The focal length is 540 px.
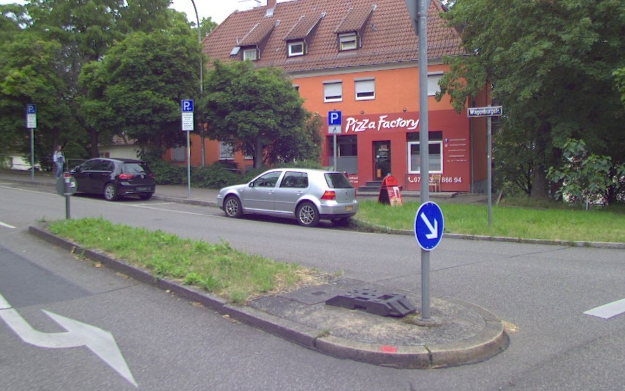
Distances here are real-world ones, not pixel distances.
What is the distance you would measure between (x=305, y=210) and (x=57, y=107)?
1738 centimetres

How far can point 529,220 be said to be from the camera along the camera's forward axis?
14.4 meters

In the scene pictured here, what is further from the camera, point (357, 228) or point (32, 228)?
point (357, 228)

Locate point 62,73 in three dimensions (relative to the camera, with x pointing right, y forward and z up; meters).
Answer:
(-14.13, 29.54, 6.62)

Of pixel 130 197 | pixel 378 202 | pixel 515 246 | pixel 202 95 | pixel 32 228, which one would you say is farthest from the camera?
pixel 202 95

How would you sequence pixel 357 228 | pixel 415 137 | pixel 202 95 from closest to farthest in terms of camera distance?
pixel 357 228 < pixel 202 95 < pixel 415 137

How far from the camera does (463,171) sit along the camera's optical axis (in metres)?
26.0

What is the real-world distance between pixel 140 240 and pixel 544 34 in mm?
16182

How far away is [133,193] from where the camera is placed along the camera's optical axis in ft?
60.7

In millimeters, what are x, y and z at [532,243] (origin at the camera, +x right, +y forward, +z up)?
(4418, 11302, -912)

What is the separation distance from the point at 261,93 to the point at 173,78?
4.19m

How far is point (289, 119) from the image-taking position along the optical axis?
22.2 metres

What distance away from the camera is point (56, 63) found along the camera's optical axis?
27.5m

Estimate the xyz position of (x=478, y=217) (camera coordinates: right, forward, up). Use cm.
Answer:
(425, 1427, -53)

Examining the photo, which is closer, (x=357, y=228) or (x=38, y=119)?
(x=357, y=228)

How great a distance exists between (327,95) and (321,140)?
3681 millimetres

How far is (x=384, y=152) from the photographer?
106 ft

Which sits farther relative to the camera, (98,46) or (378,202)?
(98,46)

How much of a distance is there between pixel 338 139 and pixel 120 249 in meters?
24.0

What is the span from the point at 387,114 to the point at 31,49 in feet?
57.0

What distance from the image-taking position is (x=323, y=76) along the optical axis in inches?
1130

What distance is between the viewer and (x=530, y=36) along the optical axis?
18591mm

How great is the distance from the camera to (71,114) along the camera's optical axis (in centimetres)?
2737
